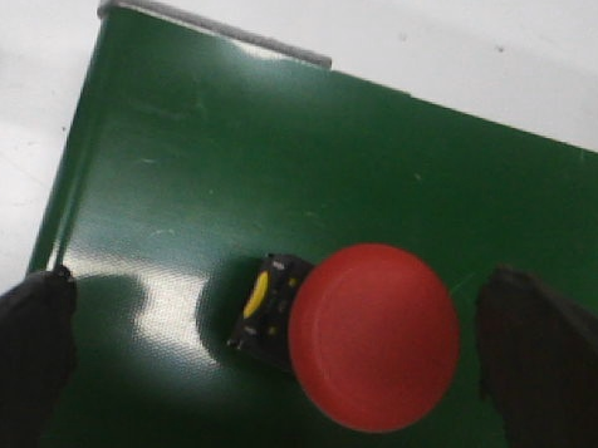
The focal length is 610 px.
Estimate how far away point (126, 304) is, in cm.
18.8
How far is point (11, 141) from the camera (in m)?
0.253
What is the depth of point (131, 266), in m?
0.191
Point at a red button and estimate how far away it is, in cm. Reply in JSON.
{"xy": [375, 329], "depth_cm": 12.8}
